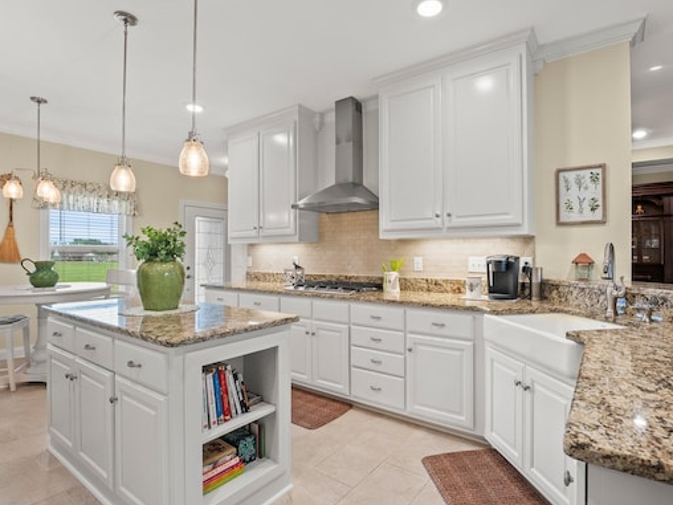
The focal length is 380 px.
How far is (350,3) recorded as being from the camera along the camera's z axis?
2.20 metres

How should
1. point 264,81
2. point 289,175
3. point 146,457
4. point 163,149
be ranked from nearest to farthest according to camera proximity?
point 146,457 < point 264,81 < point 289,175 < point 163,149

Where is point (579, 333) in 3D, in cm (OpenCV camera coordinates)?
(94, 31, 138)

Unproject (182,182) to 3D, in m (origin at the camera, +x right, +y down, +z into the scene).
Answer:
(-2.25, -1.03, 5.87)

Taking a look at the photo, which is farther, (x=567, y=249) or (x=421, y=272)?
(x=421, y=272)

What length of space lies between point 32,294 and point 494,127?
150 inches

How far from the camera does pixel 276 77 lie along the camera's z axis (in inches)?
125

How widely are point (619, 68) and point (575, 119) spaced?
0.38 meters

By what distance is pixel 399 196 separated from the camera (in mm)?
3008

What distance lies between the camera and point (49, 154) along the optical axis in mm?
4745

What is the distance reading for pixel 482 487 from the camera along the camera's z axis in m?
1.85

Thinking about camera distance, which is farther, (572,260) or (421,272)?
(421,272)

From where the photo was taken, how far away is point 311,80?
321 cm

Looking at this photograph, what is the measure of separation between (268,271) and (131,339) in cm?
287

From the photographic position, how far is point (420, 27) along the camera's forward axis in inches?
93.9

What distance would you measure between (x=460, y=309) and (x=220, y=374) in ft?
4.73

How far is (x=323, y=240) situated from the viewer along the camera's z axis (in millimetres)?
3978

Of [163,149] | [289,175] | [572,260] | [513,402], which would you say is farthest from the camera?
[163,149]

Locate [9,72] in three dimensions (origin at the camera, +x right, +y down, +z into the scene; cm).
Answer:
(-254, -141, 324)

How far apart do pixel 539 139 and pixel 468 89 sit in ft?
2.03

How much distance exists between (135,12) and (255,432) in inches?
98.3

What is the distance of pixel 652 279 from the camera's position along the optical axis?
193 inches

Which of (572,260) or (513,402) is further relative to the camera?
(572,260)
